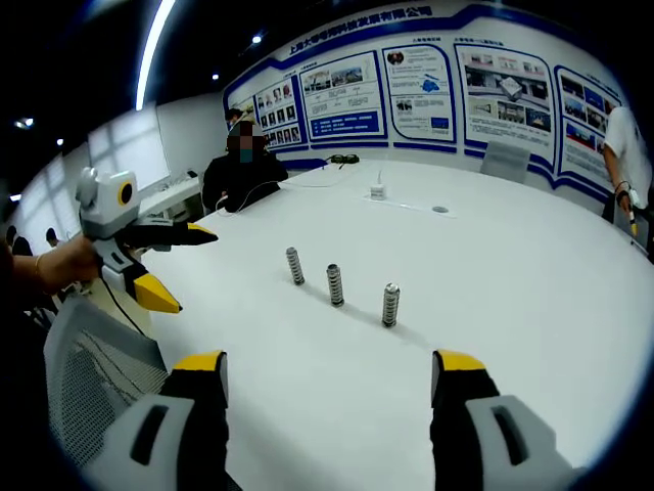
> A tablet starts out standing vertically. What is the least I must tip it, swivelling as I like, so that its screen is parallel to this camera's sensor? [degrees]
31
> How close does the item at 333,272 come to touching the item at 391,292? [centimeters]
5.8
